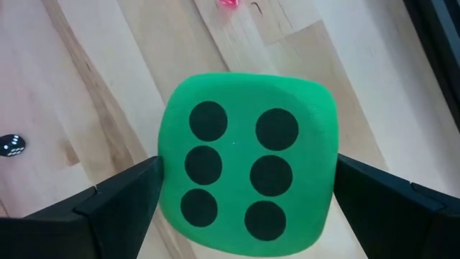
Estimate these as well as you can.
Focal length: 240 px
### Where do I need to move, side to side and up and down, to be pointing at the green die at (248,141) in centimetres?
Left by 0.3 centimeters, up by 1.8 centimeters.

